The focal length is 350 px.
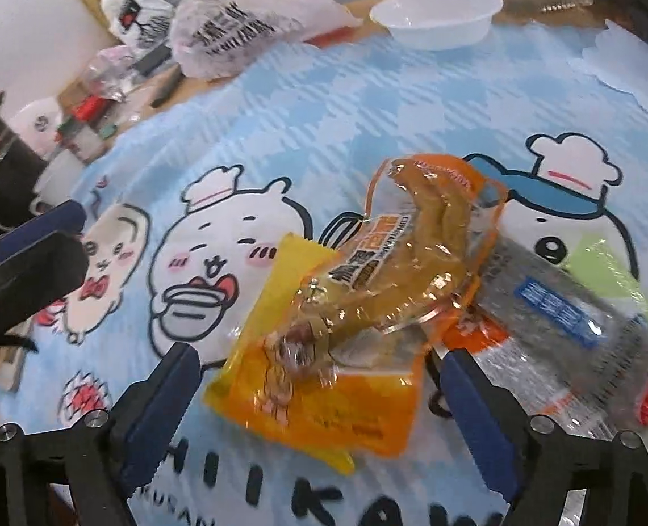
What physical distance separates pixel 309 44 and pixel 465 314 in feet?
1.21

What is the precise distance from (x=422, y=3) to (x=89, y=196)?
45.7 cm

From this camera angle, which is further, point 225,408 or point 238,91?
point 238,91

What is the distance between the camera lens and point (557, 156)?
0.18 meters

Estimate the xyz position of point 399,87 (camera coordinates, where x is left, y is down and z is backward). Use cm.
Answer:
(-6.5, -14.9, -26.6)

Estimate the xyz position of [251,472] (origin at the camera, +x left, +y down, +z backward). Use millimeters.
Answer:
(36, 105, -150)

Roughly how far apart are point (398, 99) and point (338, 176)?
3.64 inches

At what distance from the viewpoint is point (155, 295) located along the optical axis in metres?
0.24

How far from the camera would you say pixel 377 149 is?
0.23 m

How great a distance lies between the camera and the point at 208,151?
0.32m

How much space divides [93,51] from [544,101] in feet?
7.63

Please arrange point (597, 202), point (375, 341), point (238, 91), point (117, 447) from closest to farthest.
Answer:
point (117, 447) < point (375, 341) < point (597, 202) < point (238, 91)

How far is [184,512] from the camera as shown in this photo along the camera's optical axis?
14.6 centimetres

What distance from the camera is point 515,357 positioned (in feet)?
0.41

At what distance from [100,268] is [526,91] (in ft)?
1.35

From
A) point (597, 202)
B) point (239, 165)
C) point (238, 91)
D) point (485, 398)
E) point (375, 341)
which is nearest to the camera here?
point (485, 398)

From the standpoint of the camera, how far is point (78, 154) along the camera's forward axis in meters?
0.42

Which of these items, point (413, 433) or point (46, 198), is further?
point (46, 198)

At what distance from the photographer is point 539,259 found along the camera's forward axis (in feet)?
0.46

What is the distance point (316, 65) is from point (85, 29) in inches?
84.51

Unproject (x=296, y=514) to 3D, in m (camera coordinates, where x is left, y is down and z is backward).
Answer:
(0.012, 0.117, -0.132)

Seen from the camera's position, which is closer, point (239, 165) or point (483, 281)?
point (483, 281)

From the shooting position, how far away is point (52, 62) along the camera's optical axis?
4.084ft
